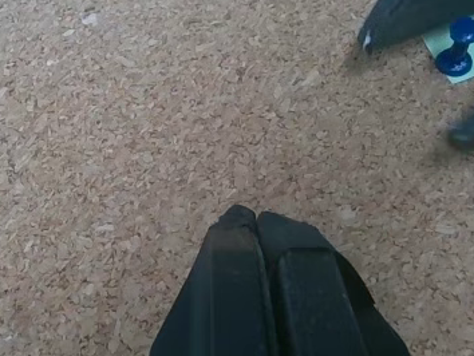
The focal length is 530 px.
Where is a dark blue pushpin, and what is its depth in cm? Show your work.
Location: (453, 62)
Edge pixels: (448, 75), (473, 19)
Span in pixels = sqrt((473 - 448)^2 + (75 - 19)^2) = 61 px
Real span: about 1.3 cm
Depth = focal length * real span / span in pixels = 530 * 1.3 / 61 = 11.3 cm
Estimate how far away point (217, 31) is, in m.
0.136
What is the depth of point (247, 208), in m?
0.110
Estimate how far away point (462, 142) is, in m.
0.110
